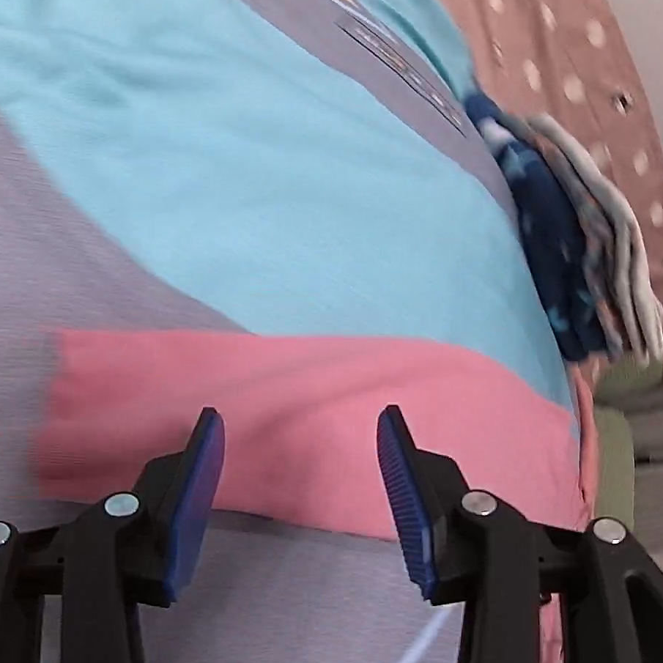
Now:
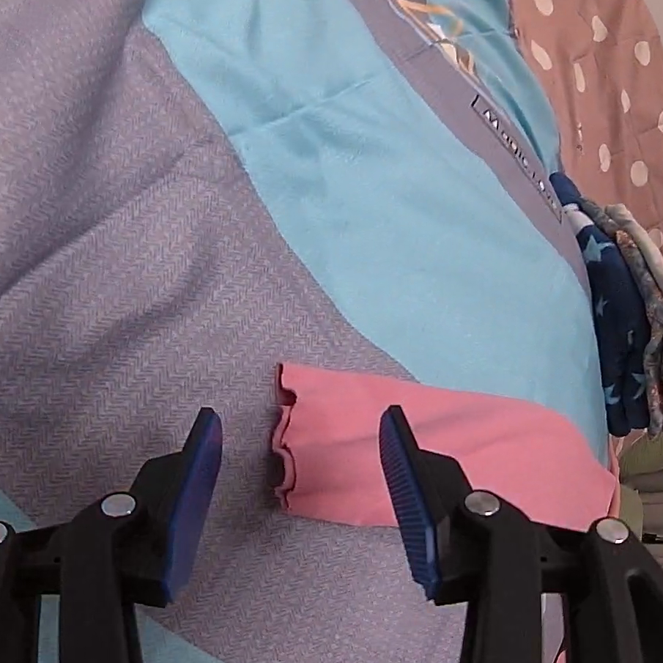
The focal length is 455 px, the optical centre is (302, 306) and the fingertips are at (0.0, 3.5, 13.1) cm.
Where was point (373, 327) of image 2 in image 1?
[188, 275]
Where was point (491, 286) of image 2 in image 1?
[365, 210]
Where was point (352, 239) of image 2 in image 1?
[164, 184]
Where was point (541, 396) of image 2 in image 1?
[438, 331]
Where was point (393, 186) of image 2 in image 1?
[227, 121]
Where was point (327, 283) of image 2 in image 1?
[126, 236]
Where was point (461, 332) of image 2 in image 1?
[317, 267]
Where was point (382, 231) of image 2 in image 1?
[206, 170]
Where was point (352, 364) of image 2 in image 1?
[156, 321]
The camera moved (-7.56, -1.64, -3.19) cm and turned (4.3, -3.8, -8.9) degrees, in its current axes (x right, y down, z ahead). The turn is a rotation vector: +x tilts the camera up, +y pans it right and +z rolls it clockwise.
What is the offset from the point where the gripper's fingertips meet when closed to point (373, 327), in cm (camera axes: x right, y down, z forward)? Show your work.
In image 1: (188, 275)
Lens distortion: small
Corrected for the turn = (188, 275) rotated by (-4.3, 3.8, 8.9) degrees = (223, 295)
Shift in x = 223 − 373 = -150 px
Pixels from centre = 223 − 302 = -79 px
Depth = (focal length × move right − pixels from centre × move ahead) / shift = (455 × (-7.56) − (-79) × (-3.19)) / (-150) = (-3439.8 − 252.01) / (-150) = -3691.81 / (-150) = 24.6 cm
Right of the camera = (x − centre x) × depth / focal length = (373 − 302) × 24.6 / 455 = 3.8 cm
Down from the camera = (y − centre y) × depth / focal length = (327 − 306) × 24.6 / 455 = 1.1 cm
From the fingertips = (right, down, depth) − fingertips = (3.8, 1.1, 24.6) − (0.0, 3.5, 13.1) = (3.8, -2.4, 11.5) cm
If I closed now, would that point be between the fingertips? no
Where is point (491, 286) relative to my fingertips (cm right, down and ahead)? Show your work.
In image 1: (365, 210)
Lens distortion: too large to triangulate
Depth by eye ≈ 32.4 cm
Right of the camera ≈ 14.4 cm
Down from the camera ≈ -1.5 cm
From the fingertips = (right, down, depth) − fingertips = (14.4, -1.5, 32.4) − (0.0, 3.5, 13.1) = (14.4, -5.0, 19.3) cm
If I closed now, would that point be between the fingertips? no
